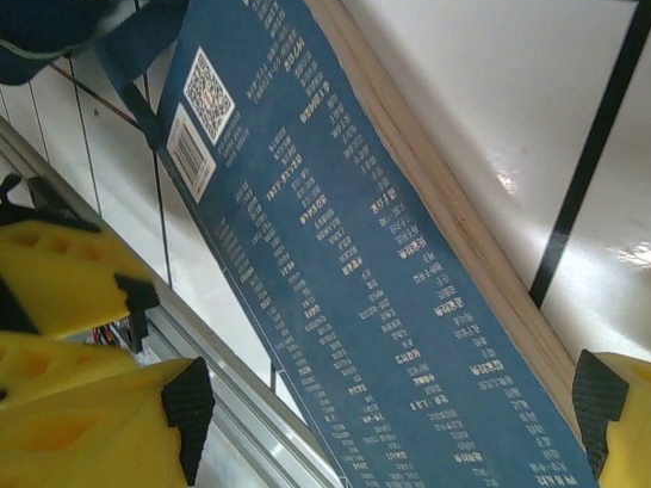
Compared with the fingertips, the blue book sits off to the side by 0.4 in to the right.
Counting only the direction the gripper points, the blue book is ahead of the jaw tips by 1.1 in.
